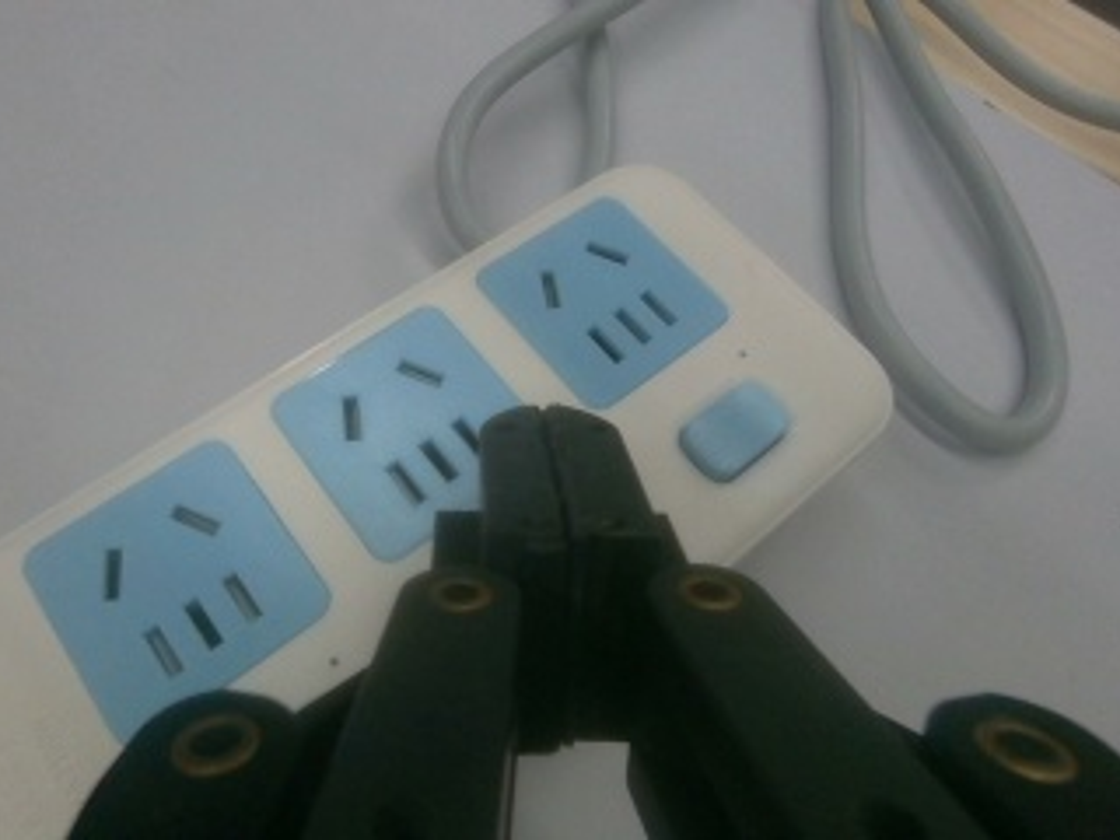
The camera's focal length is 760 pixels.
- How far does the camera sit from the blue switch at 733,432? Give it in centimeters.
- approx. 12.5 cm
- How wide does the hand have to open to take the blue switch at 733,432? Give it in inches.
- approx. 0.4 in
